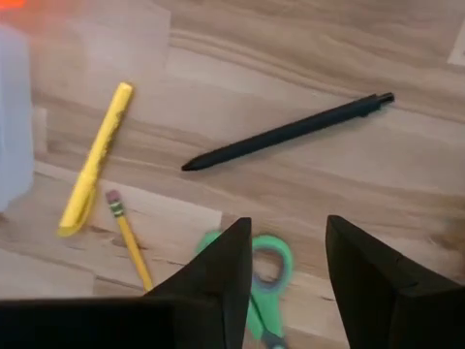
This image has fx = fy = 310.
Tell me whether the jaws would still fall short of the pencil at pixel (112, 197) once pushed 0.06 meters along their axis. yep
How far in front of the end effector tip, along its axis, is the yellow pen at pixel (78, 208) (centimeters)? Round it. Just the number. 12
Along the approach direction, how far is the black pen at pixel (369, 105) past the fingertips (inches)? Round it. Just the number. 4
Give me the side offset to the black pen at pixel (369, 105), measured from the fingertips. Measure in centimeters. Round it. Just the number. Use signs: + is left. -6
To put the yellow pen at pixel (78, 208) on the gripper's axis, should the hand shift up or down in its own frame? down
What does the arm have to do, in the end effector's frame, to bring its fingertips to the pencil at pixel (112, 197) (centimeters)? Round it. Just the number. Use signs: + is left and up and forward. +12, -4, +12
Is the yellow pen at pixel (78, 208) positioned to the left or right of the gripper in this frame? left
